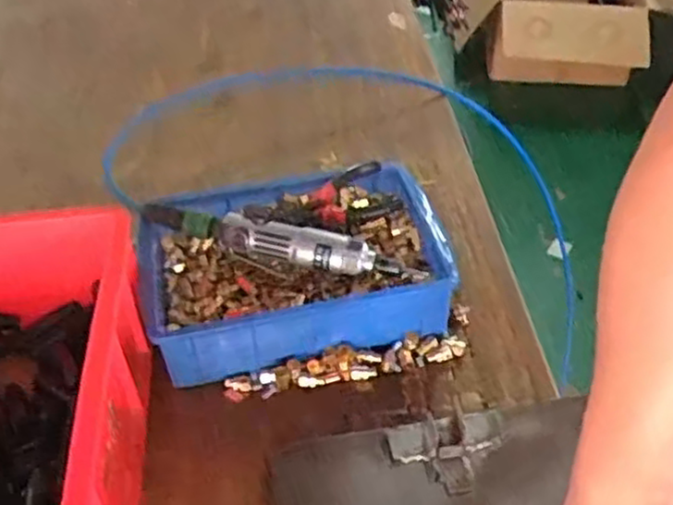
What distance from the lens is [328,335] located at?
27.44 inches

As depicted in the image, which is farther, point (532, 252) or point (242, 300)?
point (532, 252)

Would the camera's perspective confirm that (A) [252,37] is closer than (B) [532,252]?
Yes

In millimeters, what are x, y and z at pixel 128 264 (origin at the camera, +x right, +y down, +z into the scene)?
(-193, 11, 695)

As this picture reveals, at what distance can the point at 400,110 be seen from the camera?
3.479 feet

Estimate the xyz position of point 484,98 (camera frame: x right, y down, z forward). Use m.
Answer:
(0.464, -0.482, 2.288)

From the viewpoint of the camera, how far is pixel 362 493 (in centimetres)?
60.7

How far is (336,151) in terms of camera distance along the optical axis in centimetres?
97.4

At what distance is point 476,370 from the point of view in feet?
2.320

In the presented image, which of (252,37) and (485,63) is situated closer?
(252,37)

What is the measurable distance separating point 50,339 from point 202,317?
140mm

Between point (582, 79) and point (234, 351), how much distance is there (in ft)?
6.222

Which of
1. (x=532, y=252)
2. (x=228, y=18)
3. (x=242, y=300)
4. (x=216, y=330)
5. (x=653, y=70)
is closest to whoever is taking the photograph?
(x=216, y=330)

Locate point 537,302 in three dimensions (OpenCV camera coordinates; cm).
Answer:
(51.9, 13.0, 187.9)

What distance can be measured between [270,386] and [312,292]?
0.325 ft

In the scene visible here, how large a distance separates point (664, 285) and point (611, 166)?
1.664 meters

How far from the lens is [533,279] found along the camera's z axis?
188.9 cm

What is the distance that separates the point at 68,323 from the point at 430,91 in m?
0.623

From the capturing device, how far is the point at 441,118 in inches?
42.14

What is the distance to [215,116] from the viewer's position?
0.947 metres

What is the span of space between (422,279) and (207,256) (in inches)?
8.64

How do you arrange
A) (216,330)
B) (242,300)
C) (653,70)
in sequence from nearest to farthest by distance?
(216,330)
(242,300)
(653,70)

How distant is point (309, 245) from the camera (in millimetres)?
714
